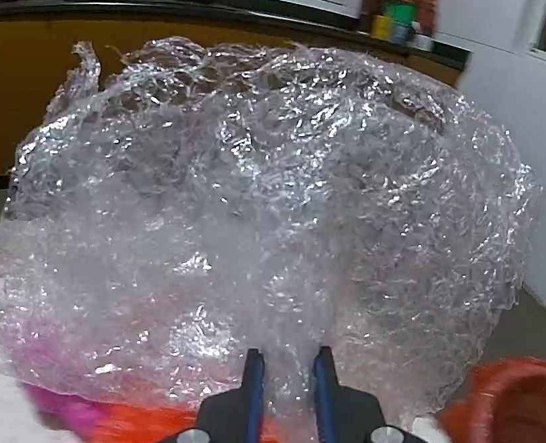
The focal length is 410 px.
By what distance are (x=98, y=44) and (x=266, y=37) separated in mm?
661

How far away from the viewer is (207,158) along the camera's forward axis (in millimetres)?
131

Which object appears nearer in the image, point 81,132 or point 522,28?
point 81,132

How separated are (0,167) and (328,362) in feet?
5.792

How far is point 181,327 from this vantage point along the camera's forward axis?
0.390ft

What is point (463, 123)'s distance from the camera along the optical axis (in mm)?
134

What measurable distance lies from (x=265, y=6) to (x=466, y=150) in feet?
7.045

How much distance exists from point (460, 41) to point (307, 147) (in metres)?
2.232

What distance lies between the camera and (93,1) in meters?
1.285

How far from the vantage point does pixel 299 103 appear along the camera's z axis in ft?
0.440

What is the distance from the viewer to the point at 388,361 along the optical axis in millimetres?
124

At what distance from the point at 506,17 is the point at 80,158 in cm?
212.3

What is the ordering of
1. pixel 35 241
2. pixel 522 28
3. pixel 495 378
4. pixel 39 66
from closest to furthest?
pixel 35 241, pixel 495 378, pixel 39 66, pixel 522 28

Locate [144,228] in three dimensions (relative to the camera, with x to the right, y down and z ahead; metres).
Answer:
(-0.041, 0.002, 0.127)

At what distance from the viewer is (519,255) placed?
12.7 centimetres

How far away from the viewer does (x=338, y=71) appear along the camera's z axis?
0.138 metres

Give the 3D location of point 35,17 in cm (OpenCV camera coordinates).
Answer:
(-88.1, -78.2, 120.3)

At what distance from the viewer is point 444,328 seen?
125mm

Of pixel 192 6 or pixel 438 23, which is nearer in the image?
pixel 192 6

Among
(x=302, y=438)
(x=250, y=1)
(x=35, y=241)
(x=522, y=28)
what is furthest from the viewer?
(x=250, y=1)

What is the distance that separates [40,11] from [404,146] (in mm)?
1607

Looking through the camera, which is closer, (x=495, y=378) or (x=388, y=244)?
(x=388, y=244)

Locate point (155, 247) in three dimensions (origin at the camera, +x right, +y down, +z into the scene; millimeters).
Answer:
(-37, 8, 125)
